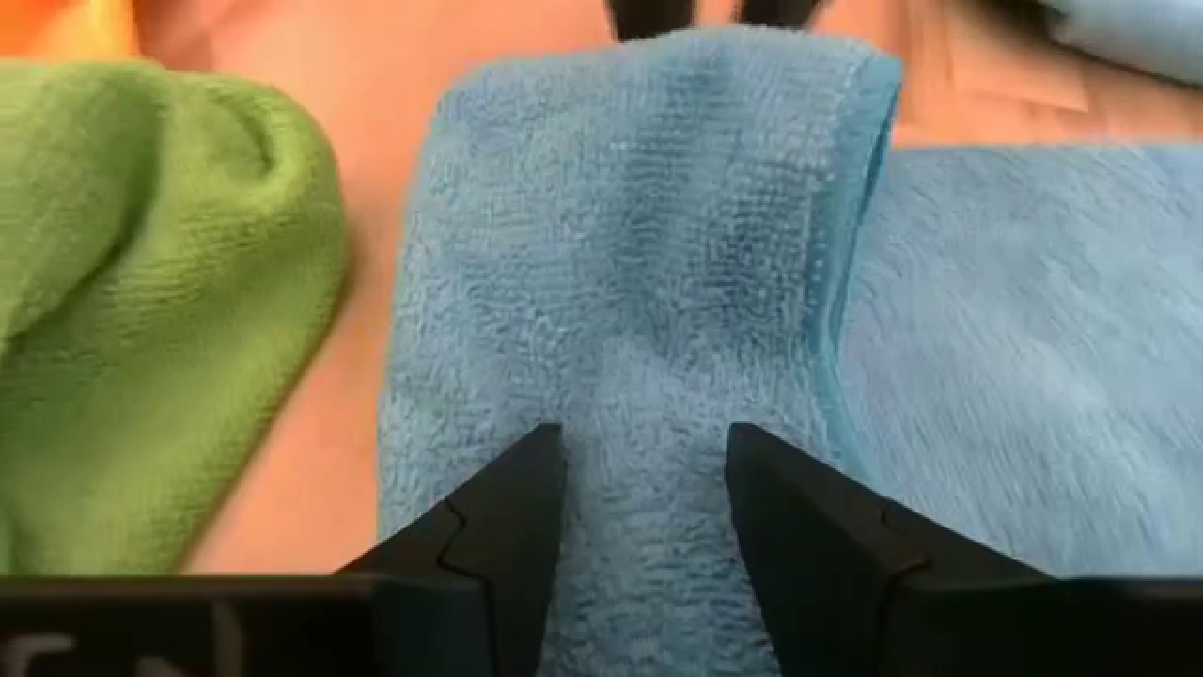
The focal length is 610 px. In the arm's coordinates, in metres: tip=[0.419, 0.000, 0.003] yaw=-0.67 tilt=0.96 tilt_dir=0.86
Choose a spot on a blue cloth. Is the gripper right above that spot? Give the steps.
Blue cloth: pixel (621, 339)
Going straight down, the gripper lands at: (656, 446)
Error right in the picture ≈ -0.006 m
Error up in the picture ≈ 0.018 m
Picture right, in the arm's axes = (cos(yaw), sin(yaw)) = (cos(-0.67), sin(-0.67)) = (0.784, -0.621)
Picture up, in the arm's axes = (-sin(yaw), cos(yaw)) = (0.621, 0.784)
Move = error right × picture right + error up × picture up = -0.006 × (0.784, -0.621) + 0.018 × (0.621, 0.784) = (0.006, 0.018) m
New position = tip + move = (0.419, 0.000) + (0.006, 0.018) = (0.425, 0.018) m
Distance to move = √(0.006² + 0.018²) = 0.019 m
Lined up (within 0.02 m)? 0.019 < 0.02, so yes
